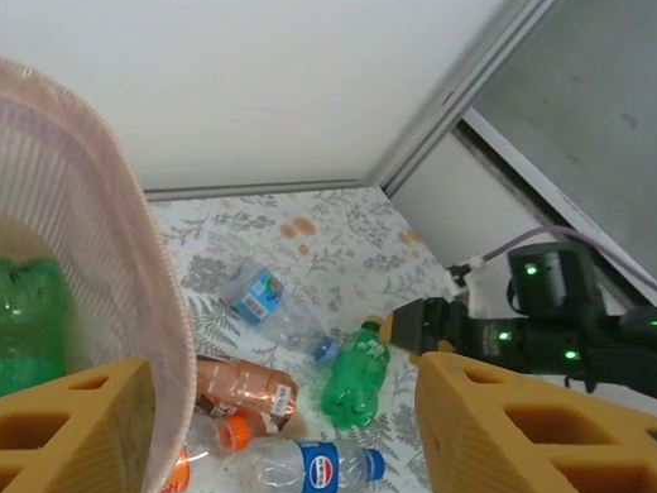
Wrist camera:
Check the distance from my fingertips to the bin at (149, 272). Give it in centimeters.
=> 14.6 centimetres
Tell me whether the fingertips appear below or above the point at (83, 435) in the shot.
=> above
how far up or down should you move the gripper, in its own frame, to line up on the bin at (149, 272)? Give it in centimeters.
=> down: 5.7 centimetres
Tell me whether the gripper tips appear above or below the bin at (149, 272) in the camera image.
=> below
